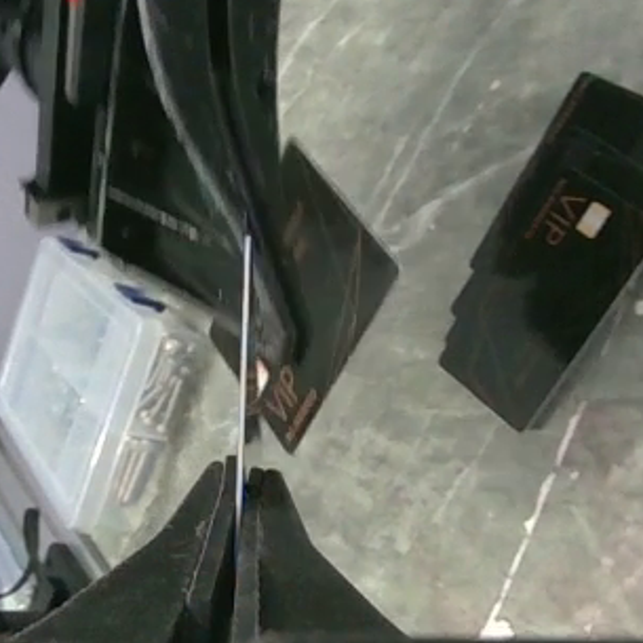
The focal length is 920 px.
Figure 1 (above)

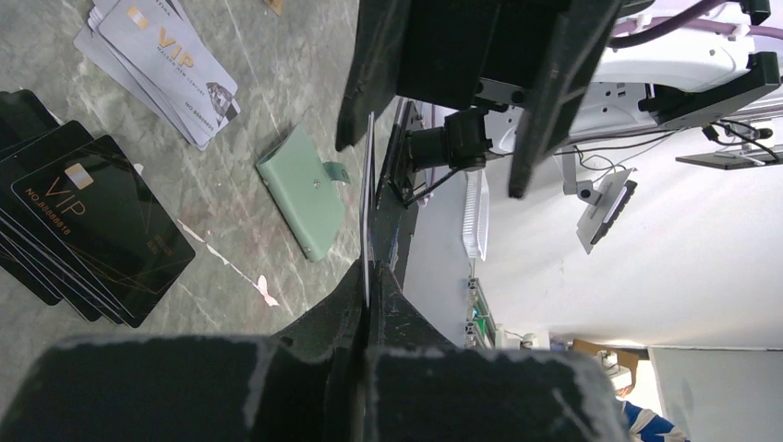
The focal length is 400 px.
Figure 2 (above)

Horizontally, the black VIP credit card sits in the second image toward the left.
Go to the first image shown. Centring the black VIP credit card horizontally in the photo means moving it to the left.
